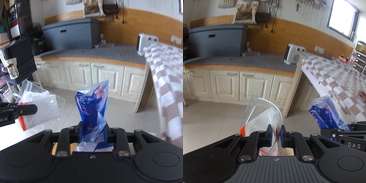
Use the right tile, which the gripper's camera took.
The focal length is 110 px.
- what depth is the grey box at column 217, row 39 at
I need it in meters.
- It's about 0.947 meters away.
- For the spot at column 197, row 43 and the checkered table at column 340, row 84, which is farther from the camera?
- Farther: the spot at column 197, row 43
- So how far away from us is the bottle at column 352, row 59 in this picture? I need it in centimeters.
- Maybe 71.7 centimeters.
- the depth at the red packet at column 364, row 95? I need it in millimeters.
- I'd estimate 309 millimeters.
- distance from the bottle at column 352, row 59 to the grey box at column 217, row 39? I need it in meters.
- The distance is about 1.361 meters.
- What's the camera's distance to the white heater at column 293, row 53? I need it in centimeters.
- 110.6 centimeters, roughly.
